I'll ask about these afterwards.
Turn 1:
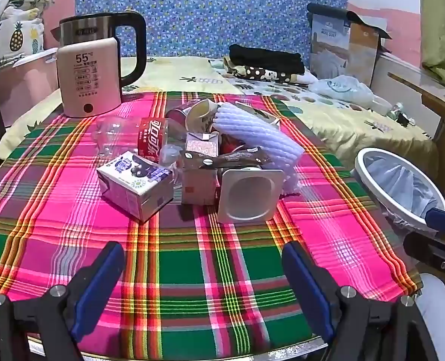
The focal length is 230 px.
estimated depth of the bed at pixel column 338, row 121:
79.3 centimeters.
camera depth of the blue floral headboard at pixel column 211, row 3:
115.4 centimeters.
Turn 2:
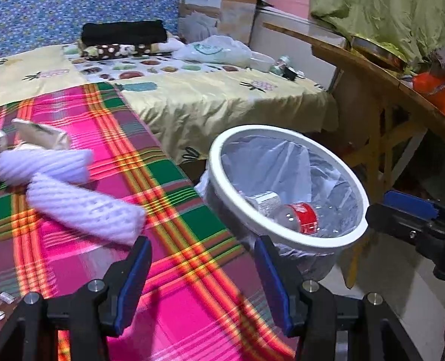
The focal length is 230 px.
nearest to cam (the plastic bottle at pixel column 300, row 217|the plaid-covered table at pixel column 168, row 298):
The plaid-covered table.
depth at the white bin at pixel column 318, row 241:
21.5 centimeters.
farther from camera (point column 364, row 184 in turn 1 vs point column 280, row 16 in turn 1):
Point column 280, row 16 in turn 1.
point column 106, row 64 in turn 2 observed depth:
76.7 centimeters.
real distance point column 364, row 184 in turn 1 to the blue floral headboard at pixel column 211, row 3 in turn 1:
142.0 centimeters.
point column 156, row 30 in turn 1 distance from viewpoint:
120.3 centimeters.
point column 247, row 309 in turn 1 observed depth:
15.9 centimeters.
